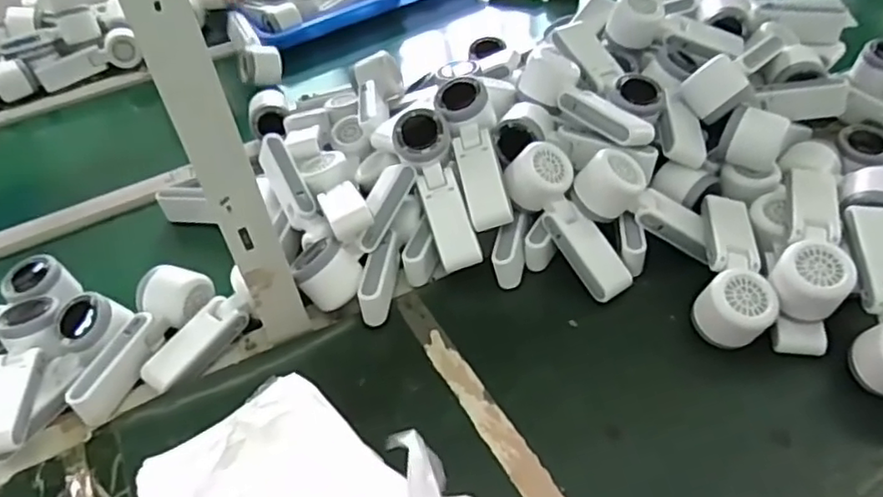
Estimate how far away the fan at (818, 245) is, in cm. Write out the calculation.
Edge pixels: (828, 174), (798, 320)
Real size: about 13.7 cm
Size in the image = sqrt((828 - 798)^2 + (320 - 174)^2) = 149 px
Focal length: about 650 px
Distance = focal length * real size / size in the image = 650 * 13.7 / 149 = 59.8 cm
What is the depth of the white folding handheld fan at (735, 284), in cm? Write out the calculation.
Edge pixels: (744, 203), (729, 349)
Real size: about 14.0 cm
Size in the image = sqrt((744 - 729)^2 + (349 - 203)^2) = 147 px
Distance = focal length * real size / size in the image = 650 * 14.0 / 147 = 61.9 cm
